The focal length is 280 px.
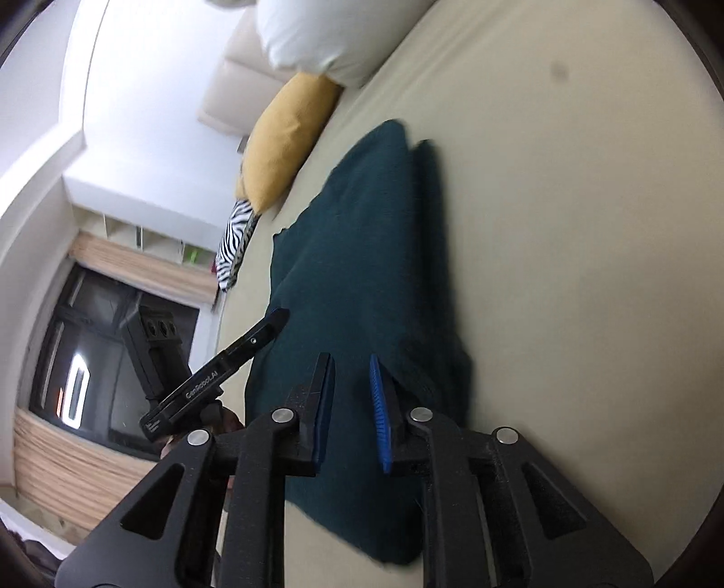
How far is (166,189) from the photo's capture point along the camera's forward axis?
182.2 centimetres

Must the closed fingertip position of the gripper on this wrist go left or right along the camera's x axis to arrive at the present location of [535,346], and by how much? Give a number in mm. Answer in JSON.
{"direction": "right", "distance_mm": 72}

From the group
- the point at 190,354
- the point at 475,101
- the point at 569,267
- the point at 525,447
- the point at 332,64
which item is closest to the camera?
the point at 525,447

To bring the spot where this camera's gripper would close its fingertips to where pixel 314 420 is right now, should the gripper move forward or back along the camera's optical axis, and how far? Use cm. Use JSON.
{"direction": "back", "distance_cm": 5.0}

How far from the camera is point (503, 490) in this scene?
50 mm

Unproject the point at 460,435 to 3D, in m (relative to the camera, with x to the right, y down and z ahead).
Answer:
(0.030, 0.040, 0.067)

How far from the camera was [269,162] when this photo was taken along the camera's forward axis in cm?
56.9

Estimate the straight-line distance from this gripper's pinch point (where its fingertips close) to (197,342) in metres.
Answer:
2.82

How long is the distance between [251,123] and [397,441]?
2052 mm

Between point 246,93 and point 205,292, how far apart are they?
6.115ft

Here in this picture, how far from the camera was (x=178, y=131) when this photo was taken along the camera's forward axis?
1.62 metres

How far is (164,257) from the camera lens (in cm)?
237.0

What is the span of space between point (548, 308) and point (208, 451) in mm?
129

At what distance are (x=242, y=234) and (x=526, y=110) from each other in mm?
890

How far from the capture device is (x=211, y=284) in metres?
2.51

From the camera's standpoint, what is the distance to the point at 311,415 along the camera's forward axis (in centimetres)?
8.1

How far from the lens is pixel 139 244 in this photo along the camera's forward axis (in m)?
2.22

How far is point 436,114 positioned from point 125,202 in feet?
8.35

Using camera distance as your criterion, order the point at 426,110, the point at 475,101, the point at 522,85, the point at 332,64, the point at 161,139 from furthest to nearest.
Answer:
the point at 161,139 > the point at 332,64 > the point at 426,110 > the point at 475,101 > the point at 522,85

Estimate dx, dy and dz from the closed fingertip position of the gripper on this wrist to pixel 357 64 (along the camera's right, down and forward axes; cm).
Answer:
(0.6, -35.9, 17.2)

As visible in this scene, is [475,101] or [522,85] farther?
[475,101]

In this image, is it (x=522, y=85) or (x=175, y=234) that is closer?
(x=522, y=85)

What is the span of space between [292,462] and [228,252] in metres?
0.96

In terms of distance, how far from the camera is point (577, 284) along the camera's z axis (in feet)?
0.27

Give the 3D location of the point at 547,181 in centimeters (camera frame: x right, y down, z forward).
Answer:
(9.4, -5.3, 10.3)

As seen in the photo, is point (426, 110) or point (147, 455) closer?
point (426, 110)

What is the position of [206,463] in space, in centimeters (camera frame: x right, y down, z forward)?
(-3.9, 4.6, 5.7)
